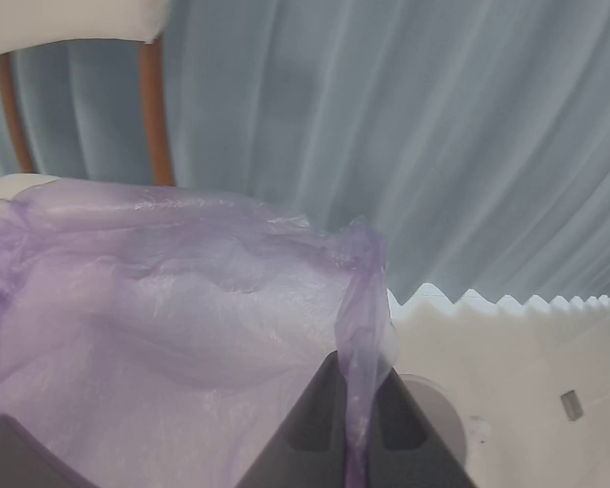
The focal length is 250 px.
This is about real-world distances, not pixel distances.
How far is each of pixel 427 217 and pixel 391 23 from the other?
400 mm

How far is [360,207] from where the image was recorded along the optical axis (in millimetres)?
478

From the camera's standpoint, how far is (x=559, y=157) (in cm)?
37.4

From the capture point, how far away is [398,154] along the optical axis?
0.38 metres

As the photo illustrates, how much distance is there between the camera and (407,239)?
0.59 metres

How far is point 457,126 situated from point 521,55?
17.9 cm

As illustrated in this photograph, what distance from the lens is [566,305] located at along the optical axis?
93.0cm

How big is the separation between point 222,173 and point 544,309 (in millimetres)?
1458

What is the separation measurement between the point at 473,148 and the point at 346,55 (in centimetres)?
30.1

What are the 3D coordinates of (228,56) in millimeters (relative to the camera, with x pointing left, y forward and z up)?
(119, 307, 261)

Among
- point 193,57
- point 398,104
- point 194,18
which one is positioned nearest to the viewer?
point 194,18

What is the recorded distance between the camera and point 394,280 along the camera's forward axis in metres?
0.68

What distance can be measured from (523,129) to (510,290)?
712mm

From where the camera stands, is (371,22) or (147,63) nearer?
(147,63)

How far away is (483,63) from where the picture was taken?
289mm

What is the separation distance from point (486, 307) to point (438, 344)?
34.3 centimetres

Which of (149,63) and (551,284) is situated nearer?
(149,63)

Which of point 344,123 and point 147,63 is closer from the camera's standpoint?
point 147,63

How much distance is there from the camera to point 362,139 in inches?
15.98

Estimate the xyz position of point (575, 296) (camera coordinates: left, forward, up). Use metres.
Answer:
(-1.237, 0.786, -0.286)

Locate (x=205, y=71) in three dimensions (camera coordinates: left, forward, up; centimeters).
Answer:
(15.1, 31.1, 24.0)

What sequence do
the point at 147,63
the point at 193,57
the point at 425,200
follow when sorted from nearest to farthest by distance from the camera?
the point at 147,63 → the point at 193,57 → the point at 425,200

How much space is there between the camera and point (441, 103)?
308mm
